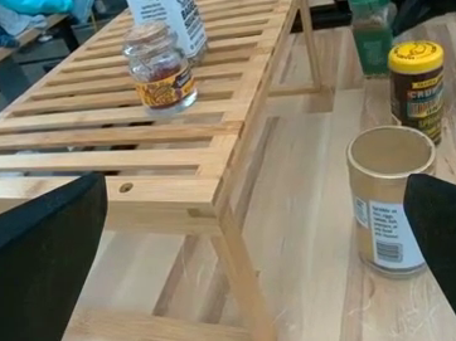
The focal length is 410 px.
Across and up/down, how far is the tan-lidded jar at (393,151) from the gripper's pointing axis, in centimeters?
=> 12.5 right, then 7.2 down
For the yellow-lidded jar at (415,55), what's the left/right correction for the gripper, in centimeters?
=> 18.1 right
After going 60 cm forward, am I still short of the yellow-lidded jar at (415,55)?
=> nope
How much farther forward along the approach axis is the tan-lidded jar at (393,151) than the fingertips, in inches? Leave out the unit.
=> 7.6
